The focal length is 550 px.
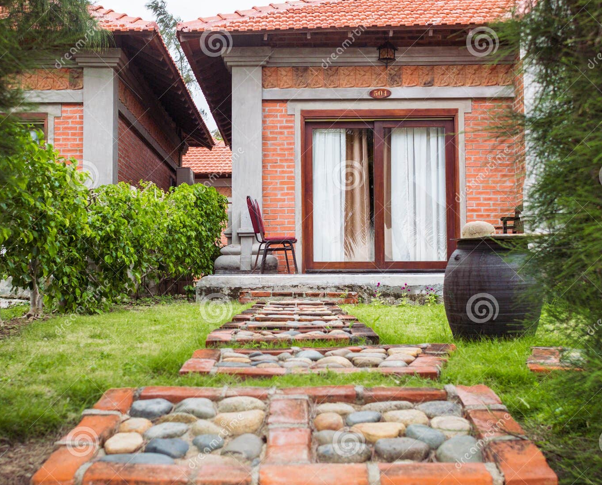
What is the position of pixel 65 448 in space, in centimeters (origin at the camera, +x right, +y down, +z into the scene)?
(-75, 66, 171)

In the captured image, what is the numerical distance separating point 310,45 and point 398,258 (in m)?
3.32

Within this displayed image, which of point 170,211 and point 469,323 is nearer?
point 469,323

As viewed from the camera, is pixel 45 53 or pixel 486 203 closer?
pixel 45 53

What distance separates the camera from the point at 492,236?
3.37 m

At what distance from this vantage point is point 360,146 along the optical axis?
27.0ft

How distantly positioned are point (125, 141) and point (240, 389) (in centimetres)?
791

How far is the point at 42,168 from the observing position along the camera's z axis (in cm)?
415

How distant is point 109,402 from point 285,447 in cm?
79

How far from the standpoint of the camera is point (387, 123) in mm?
8076

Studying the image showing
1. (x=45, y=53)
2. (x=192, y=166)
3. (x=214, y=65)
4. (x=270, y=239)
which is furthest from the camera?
(x=192, y=166)

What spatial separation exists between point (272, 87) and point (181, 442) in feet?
22.2

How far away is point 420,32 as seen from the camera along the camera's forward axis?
7.53m

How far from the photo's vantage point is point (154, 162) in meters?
11.8

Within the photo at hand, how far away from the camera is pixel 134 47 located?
8670 millimetres

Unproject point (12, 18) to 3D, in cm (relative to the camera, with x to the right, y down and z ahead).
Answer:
(-104, -81, 196)

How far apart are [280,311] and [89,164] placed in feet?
15.9

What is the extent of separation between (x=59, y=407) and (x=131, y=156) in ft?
26.9

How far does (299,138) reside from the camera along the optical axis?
7.93 metres

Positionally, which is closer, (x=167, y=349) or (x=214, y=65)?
(x=167, y=349)

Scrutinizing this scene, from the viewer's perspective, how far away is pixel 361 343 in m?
3.43

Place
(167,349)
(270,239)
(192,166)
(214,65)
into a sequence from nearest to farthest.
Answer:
(167,349) < (270,239) < (214,65) < (192,166)

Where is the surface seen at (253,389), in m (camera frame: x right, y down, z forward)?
(-0.20, 0.61, 2.25)
